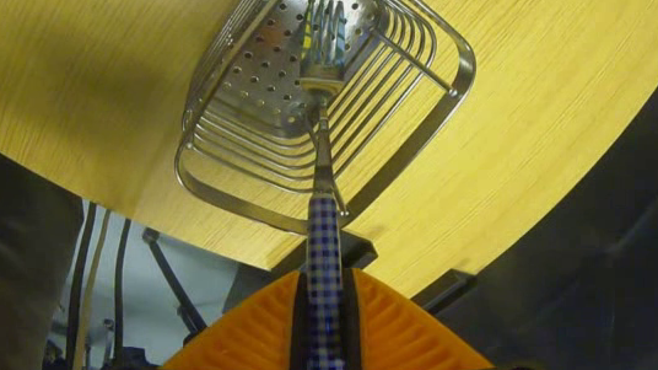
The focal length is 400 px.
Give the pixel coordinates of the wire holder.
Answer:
(419, 119)

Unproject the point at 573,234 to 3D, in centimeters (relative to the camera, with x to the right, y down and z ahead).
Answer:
(30.7, 8.5, 44.2)

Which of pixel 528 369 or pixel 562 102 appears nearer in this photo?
pixel 528 369

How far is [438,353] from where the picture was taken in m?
0.10

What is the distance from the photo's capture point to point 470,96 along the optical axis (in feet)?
0.85

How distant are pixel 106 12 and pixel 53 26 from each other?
0.04 meters

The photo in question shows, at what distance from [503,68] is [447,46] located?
0.05m

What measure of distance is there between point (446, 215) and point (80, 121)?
29.1cm

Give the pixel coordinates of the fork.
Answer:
(324,150)

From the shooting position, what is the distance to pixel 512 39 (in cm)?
23.7

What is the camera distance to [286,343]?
102 millimetres

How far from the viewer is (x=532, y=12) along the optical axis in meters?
0.23

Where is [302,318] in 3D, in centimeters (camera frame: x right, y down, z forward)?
(-0.8, 4.7, 11.5)

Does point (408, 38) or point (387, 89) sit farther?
point (387, 89)

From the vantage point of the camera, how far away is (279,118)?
9.58 inches

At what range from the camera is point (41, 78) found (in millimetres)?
188

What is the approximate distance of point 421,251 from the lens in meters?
0.36

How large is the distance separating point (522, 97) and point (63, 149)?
327 millimetres

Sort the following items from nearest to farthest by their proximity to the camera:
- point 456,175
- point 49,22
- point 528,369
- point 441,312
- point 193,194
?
1. point 528,369
2. point 49,22
3. point 193,194
4. point 456,175
5. point 441,312
